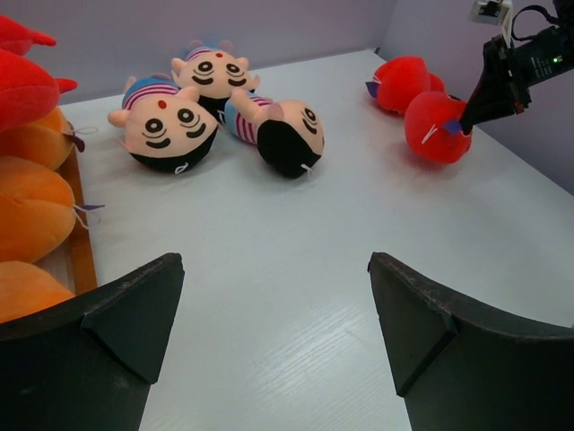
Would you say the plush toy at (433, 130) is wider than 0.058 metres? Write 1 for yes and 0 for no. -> 1
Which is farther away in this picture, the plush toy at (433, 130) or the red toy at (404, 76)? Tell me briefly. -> I'd go with the red toy.
